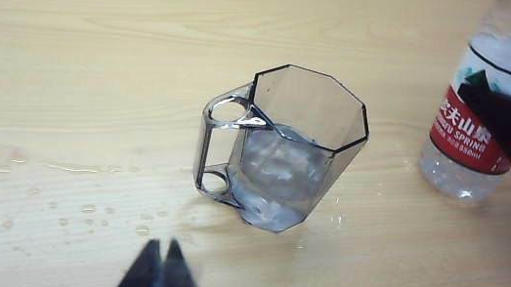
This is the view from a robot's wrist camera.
- After a 14 centimetres push forward along its pointing axis, is the end effector still shy of the bottle located at x=467, y=138?
- Yes
- what is distance of the mug located at x=286, y=147 to the camera
[cm] Roughly is fine. Don't use digits.
- Twenty-six centimetres
- Should you shift left or right to be lined up with the mug located at x=286, y=147?
- Right
